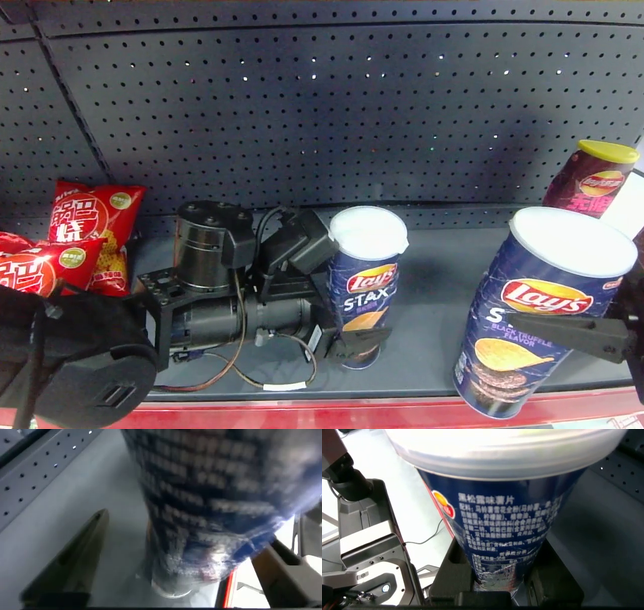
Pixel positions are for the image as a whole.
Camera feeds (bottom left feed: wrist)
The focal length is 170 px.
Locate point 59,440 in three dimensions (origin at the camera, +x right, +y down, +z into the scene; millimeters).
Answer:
(-145, -117, 235)

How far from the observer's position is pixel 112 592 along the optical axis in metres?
0.181

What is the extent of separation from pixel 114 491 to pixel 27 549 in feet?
0.434

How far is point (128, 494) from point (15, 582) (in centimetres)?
16.9

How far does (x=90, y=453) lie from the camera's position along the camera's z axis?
11.55 inches

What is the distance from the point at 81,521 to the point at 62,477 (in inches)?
3.63

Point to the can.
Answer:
(202, 504)

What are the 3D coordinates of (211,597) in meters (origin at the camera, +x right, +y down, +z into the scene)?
(0.055, 0.081, 0.183)

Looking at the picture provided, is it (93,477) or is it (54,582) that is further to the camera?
(93,477)

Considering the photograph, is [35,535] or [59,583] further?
[35,535]

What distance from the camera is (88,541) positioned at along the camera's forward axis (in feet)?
0.291

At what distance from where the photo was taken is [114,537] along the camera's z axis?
0.214 meters

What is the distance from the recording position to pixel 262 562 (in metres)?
0.093

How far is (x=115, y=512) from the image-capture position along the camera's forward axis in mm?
234

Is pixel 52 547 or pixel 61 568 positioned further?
pixel 52 547

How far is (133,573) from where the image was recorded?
191 mm

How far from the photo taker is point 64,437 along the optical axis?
239mm

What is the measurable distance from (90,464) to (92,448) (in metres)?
0.037
